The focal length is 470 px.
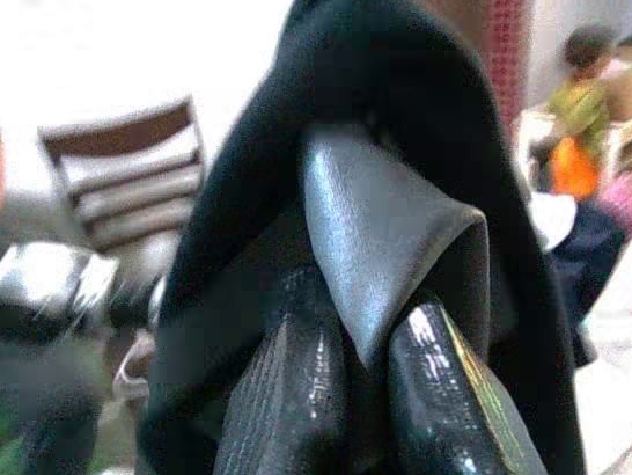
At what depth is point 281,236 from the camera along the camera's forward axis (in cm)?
10.5

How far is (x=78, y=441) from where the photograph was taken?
887 mm

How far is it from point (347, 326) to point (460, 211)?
0.028 metres

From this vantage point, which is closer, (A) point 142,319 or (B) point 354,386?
(B) point 354,386

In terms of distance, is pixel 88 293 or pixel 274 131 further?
pixel 88 293

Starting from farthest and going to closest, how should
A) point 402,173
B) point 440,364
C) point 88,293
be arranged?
point 88,293
point 402,173
point 440,364

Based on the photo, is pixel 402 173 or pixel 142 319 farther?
pixel 142 319

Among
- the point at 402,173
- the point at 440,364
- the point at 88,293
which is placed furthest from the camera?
the point at 88,293

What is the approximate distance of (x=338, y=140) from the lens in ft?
0.319

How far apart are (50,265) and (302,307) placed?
36.6cm

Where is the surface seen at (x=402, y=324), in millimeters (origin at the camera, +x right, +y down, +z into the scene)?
(13, 13, 68)

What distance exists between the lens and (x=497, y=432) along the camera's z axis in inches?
2.23

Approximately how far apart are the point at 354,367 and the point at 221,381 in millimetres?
53

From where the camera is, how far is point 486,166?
0.368 ft

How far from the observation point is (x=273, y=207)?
106 millimetres

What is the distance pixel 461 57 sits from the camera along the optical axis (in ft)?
0.332

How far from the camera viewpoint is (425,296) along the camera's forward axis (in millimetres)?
72

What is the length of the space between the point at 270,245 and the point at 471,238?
0.143ft

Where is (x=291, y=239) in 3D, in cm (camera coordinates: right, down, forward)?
(-0.6, 0.0, 10.4)

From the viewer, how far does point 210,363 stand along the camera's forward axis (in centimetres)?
11.2

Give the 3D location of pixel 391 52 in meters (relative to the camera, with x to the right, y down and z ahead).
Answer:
(0.016, -0.039, 0.101)

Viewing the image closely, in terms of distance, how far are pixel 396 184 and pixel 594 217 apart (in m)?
0.910

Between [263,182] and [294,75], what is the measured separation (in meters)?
0.024
